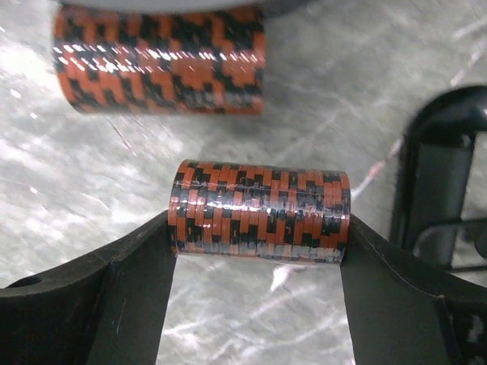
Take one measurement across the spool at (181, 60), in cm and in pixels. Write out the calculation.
Physical size ~ 6.6 cm
Edge pixels: (53, 59), (264, 61)
Size in pixels = sqrt((264 - 53)**2 + (61 - 59)**2) = 211 px
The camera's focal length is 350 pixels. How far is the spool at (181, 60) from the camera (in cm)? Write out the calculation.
Depth = focal length * physical size / size in pixels = 350 * 6.6 / 211 = 10.9 cm
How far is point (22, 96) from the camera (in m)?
0.149
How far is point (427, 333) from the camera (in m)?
0.061
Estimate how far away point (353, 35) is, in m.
0.146
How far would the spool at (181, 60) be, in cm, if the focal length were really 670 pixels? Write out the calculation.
Depth = focal length * physical size / size in pixels = 670 * 6.6 / 211 = 21.0 cm
